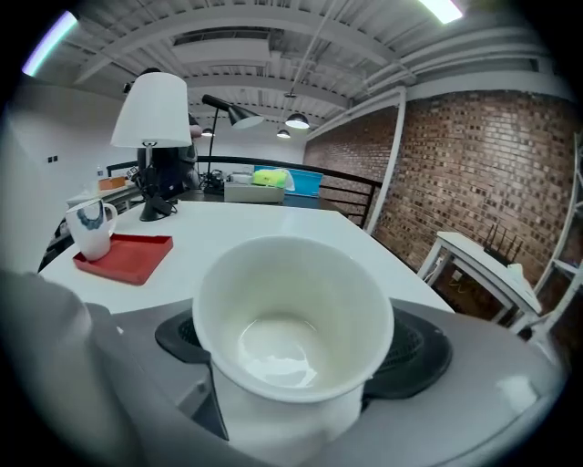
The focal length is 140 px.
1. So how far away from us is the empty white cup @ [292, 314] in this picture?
~11.9 cm
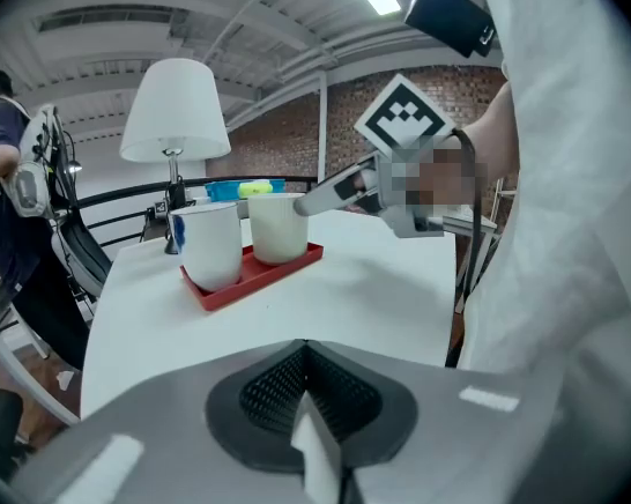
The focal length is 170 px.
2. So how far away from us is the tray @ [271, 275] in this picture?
~21.2 cm
